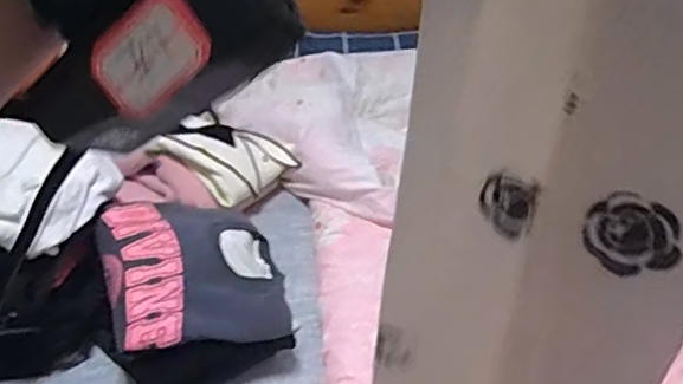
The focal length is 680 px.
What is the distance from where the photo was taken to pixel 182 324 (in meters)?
1.06

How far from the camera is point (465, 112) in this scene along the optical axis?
0.24 metres

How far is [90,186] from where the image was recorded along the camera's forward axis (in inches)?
46.50

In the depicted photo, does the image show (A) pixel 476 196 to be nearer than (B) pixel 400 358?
Yes

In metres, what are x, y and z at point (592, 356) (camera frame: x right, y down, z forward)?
(0.093, 0.061, 0.257)

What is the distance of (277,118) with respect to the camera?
1.68 metres

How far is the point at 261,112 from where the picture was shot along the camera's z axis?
1723mm

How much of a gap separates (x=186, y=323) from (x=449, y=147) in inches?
34.96

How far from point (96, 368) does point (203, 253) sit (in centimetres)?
28.5

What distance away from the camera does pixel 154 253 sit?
1.12m

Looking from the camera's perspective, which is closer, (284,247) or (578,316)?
(578,316)

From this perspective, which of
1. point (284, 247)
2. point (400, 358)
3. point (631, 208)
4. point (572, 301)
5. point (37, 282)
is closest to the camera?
point (631, 208)

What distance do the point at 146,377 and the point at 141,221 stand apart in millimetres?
273

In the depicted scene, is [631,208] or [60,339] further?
[60,339]

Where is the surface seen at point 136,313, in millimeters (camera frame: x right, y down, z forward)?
(-325, 194, 1058)

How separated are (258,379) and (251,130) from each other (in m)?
0.73

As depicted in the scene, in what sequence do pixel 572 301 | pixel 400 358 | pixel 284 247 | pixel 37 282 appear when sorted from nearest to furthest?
pixel 572 301 < pixel 400 358 < pixel 37 282 < pixel 284 247

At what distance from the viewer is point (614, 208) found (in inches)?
8.10

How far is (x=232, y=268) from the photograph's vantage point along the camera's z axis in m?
1.14

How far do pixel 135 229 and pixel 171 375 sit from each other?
25.8 cm

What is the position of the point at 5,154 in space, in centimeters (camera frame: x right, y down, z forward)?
(-55.6, -6.3, 109.0)

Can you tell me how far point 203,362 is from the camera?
108.4 centimetres

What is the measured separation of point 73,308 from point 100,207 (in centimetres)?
18.3
